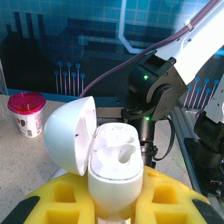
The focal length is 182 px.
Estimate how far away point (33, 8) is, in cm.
62.5
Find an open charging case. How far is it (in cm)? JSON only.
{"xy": [115, 172], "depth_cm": 6.0}
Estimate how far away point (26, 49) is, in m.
0.702
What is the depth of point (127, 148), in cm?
6.9
